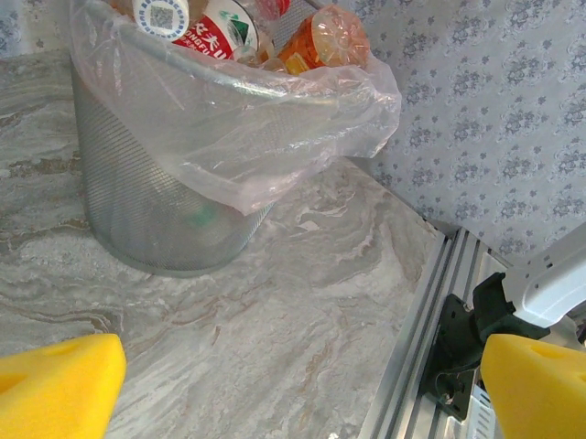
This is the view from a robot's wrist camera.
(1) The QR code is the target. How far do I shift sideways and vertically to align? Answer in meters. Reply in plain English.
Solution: 0.08 metres to the left and 0.09 metres up to line up with the QR code.
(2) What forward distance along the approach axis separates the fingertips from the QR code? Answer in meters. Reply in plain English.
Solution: Looks like 0.16 metres.
